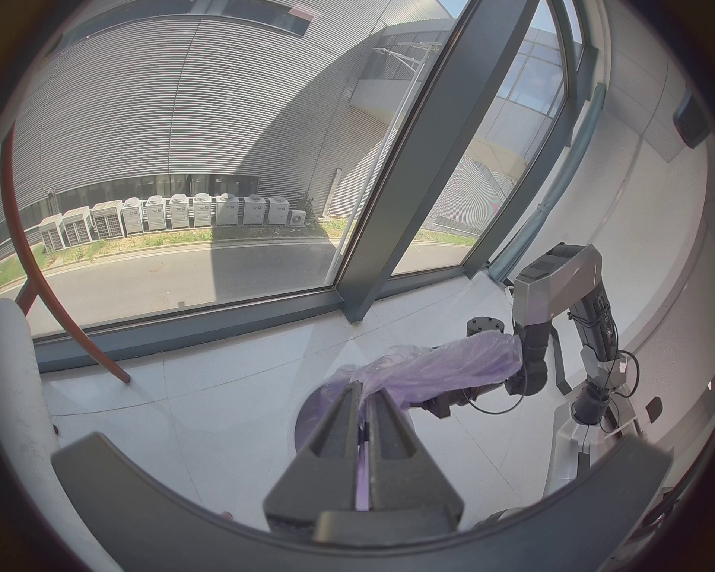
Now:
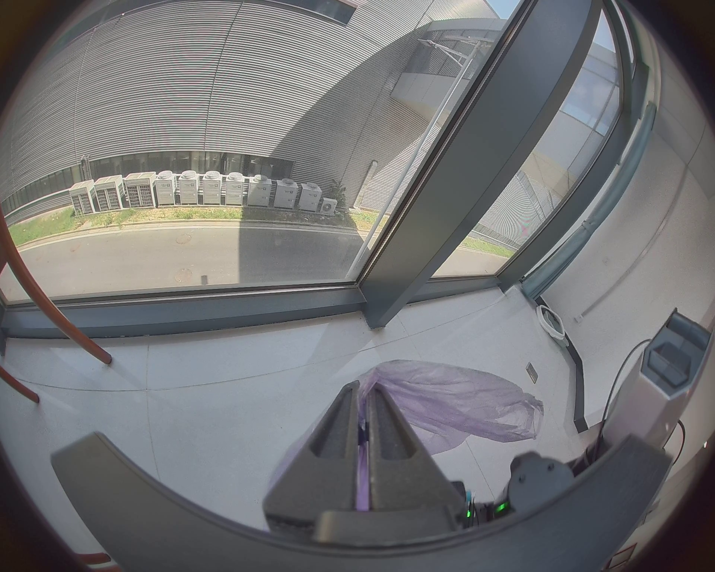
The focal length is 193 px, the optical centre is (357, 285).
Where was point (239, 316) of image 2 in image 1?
[239, 324]
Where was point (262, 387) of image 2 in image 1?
[267, 380]
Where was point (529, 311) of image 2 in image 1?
[499, 293]
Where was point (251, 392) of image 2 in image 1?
[258, 386]
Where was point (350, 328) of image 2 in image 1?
[333, 325]
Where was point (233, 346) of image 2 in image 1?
[237, 351]
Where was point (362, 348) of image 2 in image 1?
[345, 339]
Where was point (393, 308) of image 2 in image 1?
[366, 302]
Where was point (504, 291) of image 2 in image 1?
[470, 277]
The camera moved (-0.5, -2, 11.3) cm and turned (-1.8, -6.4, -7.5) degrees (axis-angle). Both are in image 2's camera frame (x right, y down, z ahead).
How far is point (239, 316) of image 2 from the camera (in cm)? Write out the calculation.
In image 1: (239, 324)
Lens distortion: too large to triangulate
Depth ≈ 42.4 cm
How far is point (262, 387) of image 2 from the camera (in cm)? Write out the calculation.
In image 1: (267, 380)
Lens distortion: too large to triangulate
Depth ≈ 38.5 cm
